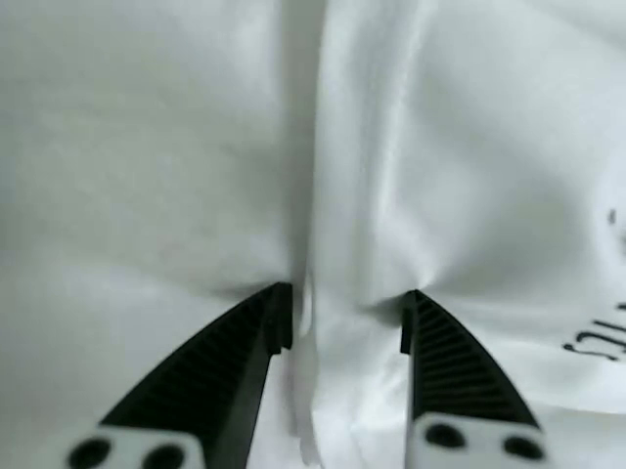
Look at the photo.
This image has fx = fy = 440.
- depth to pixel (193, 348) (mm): 102
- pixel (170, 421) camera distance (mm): 83
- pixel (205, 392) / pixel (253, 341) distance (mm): 19
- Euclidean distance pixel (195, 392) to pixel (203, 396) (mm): 2
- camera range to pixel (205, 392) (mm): 91
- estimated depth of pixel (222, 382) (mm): 93
